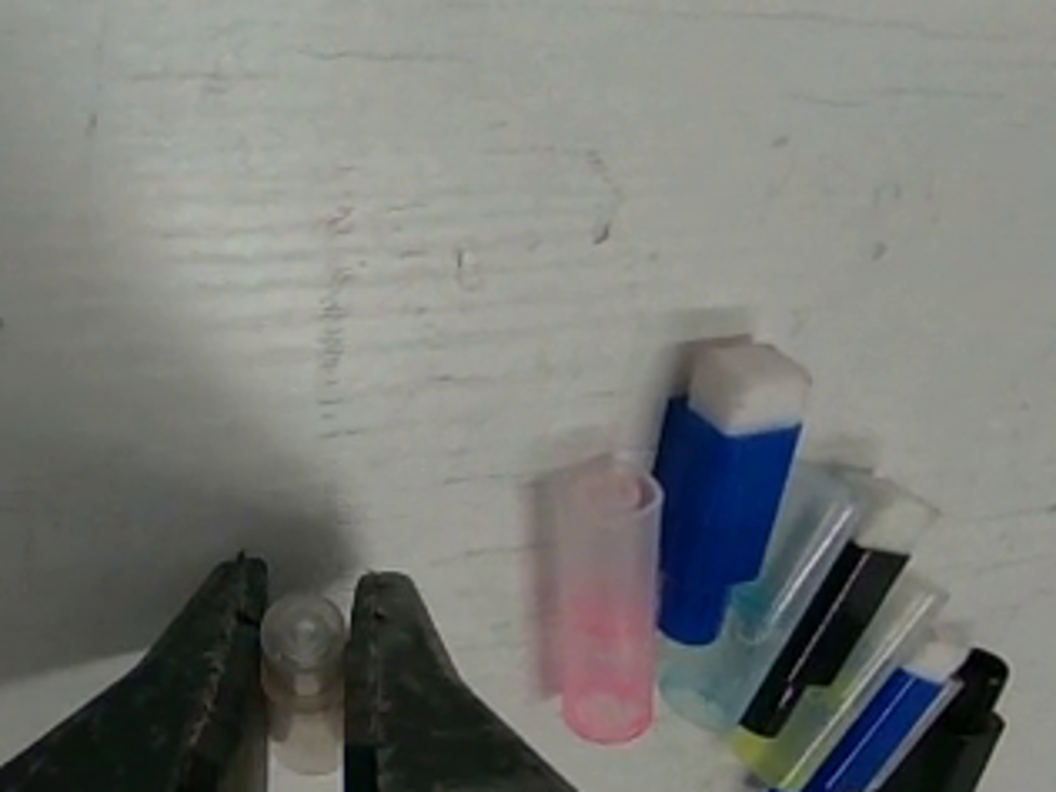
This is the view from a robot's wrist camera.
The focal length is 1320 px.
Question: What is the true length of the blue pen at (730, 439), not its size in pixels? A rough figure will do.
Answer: About 4 cm.

